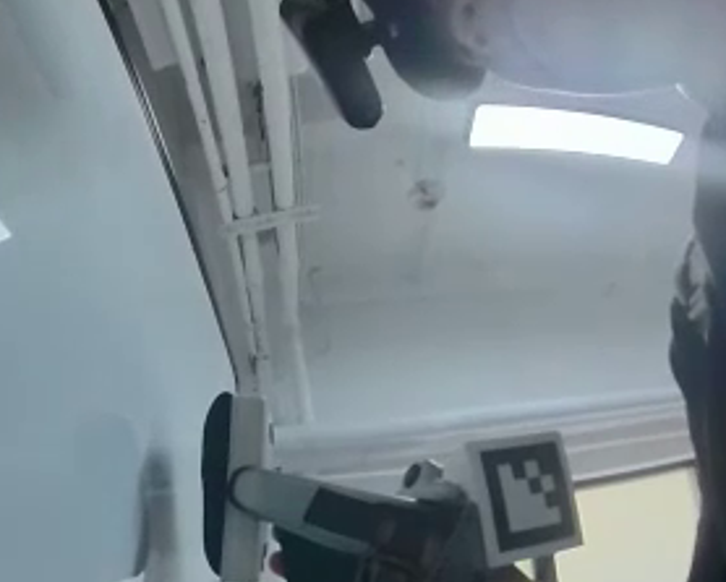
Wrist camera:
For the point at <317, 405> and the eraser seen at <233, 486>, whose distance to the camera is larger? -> the point at <317, 405>
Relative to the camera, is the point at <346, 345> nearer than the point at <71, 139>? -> nope
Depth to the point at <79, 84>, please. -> around 7.4 inches
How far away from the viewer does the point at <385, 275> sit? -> around 121.8 inches
